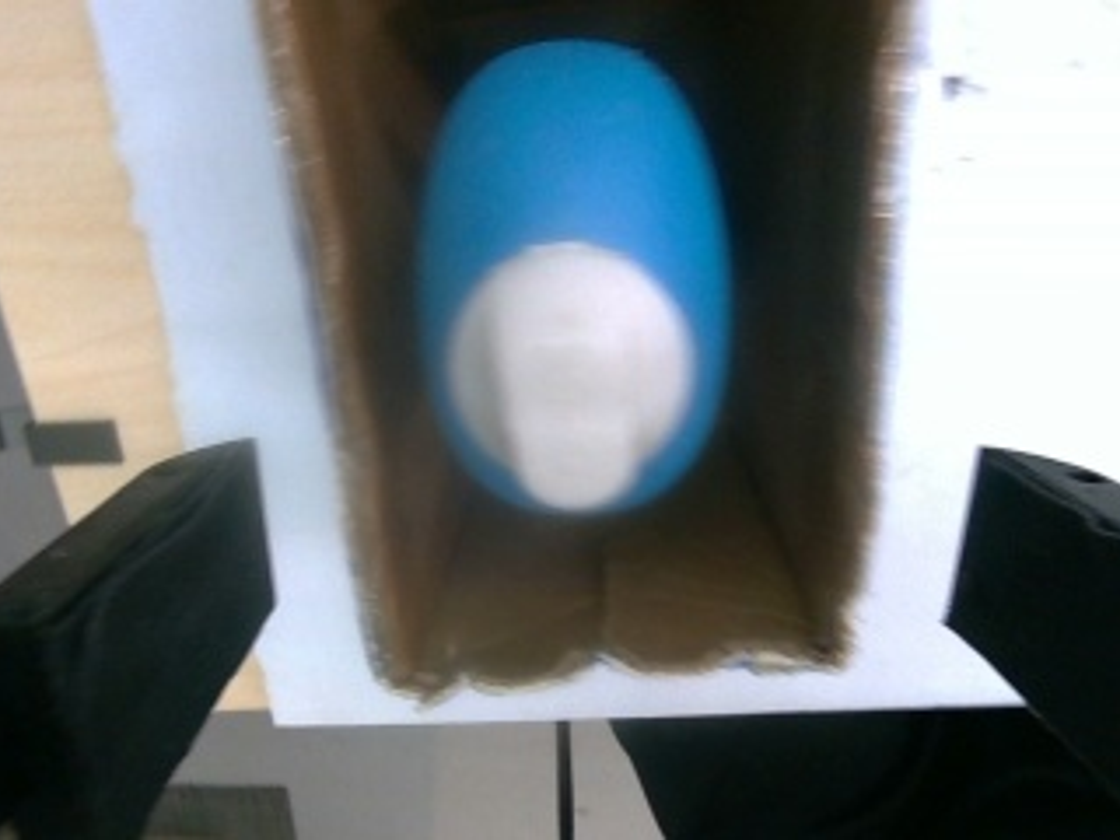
| the white cap breadth | 1.3 inches |
| distance between the box at (694, 586) and the white cap at (572, 341) | 3.7 inches |
